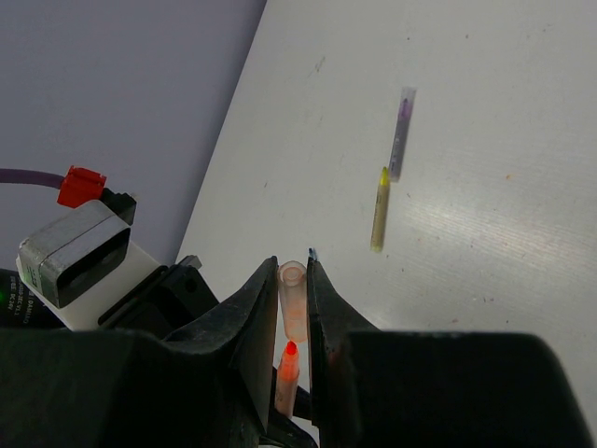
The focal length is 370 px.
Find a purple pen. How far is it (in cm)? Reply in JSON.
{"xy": [402, 133], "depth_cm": 45.4}
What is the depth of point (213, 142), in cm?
80.9
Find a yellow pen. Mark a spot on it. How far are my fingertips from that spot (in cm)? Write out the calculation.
Where the fingertips would meet: pixel (292, 267), depth ≈ 14.9 cm
Yellow pen: pixel (381, 209), depth ≈ 44.9 cm
Forward = object depth − fingertip depth = 44.9 − 14.9 = 30.0 cm
Right of the fingertips ≈ 9.7 cm
Down from the fingertips ≈ -3.4 cm
Straight-line distance = √(forward² + right² + down²) = √(30.0² + 9.7² + (-3.4)²) = 31.7 cm
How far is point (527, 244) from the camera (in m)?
0.333
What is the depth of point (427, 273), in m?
0.394
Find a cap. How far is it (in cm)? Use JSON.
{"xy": [293, 308], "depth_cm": 15.2}
